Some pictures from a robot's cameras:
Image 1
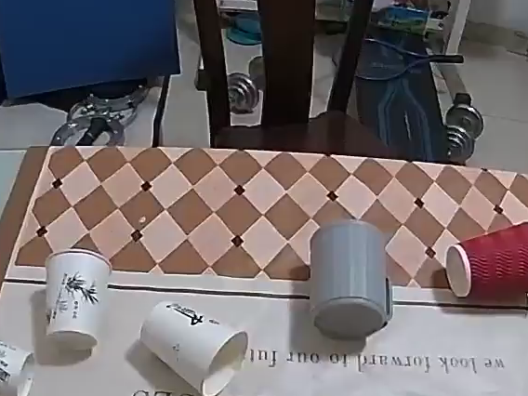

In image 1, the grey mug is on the right.
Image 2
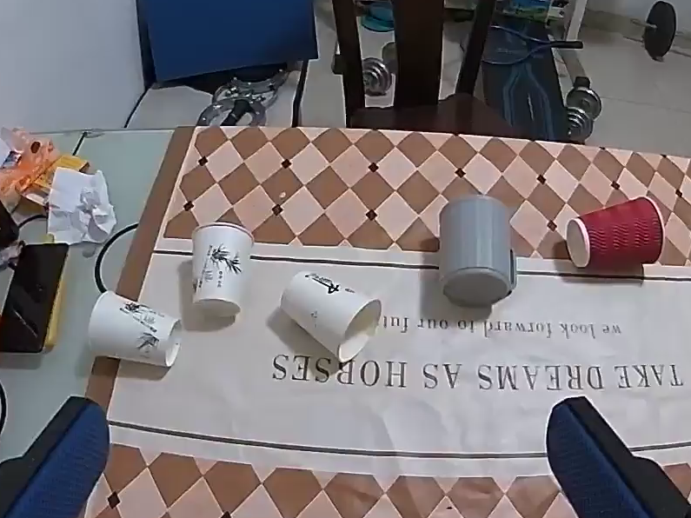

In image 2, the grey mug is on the right.
